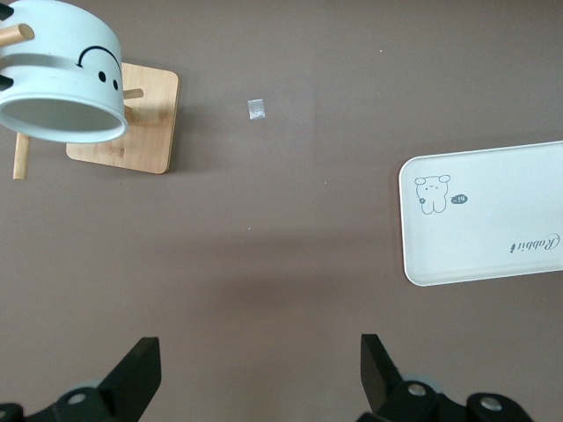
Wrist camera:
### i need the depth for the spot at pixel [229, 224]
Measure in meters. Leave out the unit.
0.561

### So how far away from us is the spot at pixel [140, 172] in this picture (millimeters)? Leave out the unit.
548

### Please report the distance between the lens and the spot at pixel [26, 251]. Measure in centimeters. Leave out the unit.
55.9

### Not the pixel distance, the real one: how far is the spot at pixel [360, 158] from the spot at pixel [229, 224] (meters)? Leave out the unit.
0.239

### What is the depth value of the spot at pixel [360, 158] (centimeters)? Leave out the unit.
55.2

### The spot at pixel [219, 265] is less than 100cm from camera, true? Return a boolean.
True

